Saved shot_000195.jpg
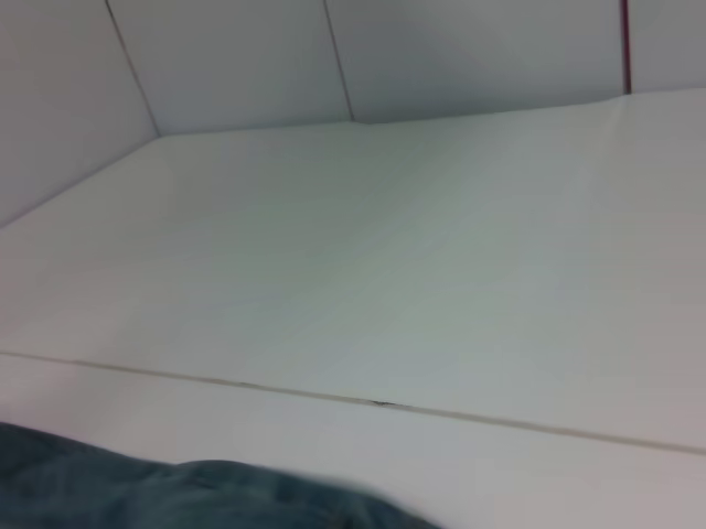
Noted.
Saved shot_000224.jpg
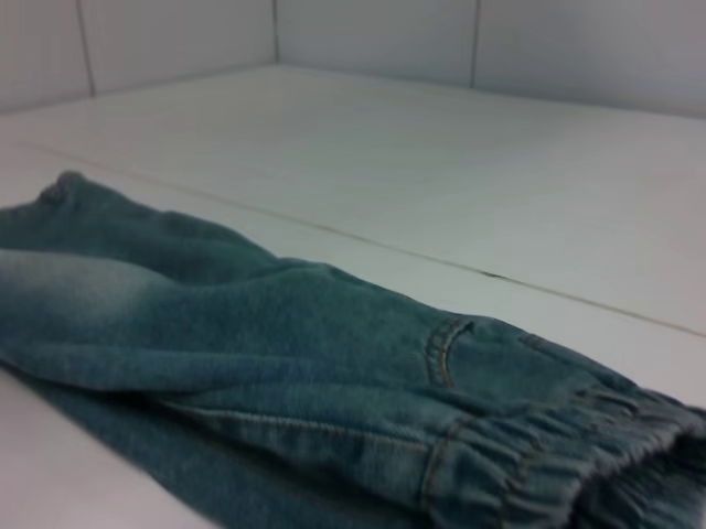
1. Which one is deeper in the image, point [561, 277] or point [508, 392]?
point [561, 277]
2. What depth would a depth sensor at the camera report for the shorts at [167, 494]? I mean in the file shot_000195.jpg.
40.7 centimeters
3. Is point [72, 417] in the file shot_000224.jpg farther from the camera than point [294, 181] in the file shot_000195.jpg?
no
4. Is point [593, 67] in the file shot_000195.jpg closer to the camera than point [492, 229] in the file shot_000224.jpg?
no
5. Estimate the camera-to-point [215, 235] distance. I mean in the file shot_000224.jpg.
44.4 centimeters
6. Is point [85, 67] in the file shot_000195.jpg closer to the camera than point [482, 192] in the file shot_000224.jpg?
no
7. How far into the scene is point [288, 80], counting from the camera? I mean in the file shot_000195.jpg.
105.9 centimeters
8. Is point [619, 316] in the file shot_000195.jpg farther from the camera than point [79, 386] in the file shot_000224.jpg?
yes
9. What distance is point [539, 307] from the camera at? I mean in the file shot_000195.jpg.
50.4 centimeters
